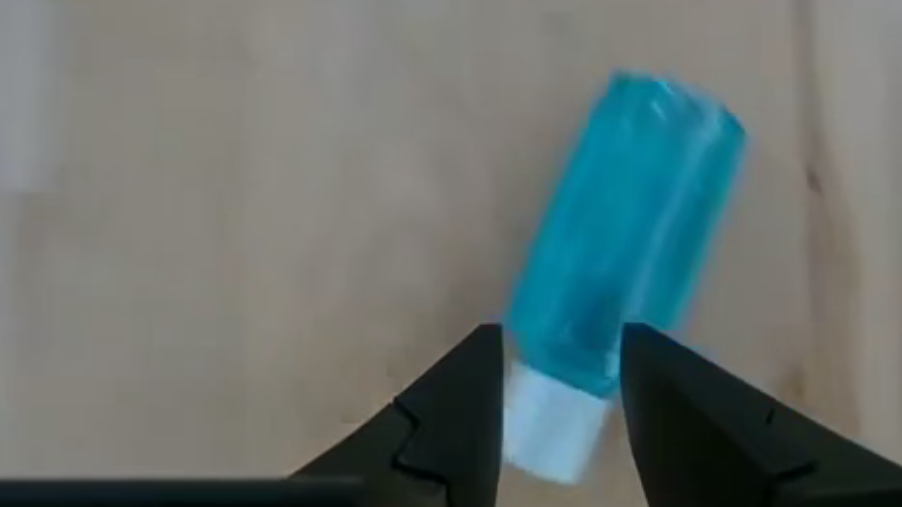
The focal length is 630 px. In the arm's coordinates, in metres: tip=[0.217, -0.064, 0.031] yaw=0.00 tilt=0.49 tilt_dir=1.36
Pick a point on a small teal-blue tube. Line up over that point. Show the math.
Small teal-blue tube: at (623, 270)
Where the gripper would land: (535, 339)
Gap right in the image: about 0.019 m
Gap up in the image: about 0.015 m
Image right, in the arm's axes = (cos(yaw), sin(yaw)) = (cos(0.00), sin(0.00)) = (1.000, 0.000)
Image up, in the arm's axes = (-sin(yaw), cos(yaw)) = (0.000, 1.000)
Move = gap right * image right + gap up * image up = 0.019 * (1.000, 0.000) + 0.015 * (0.000, 1.000) = (0.019, 0.015) m
New position = tip + move = (0.217, -0.064) + (0.019, 0.015) = (0.236, -0.049) m
Length of the move = sqrt(0.019^2 + 0.015^2) = 0.024 m
Lined up before the move (within 0.02 m)? 0.024 >= 0.02, so no
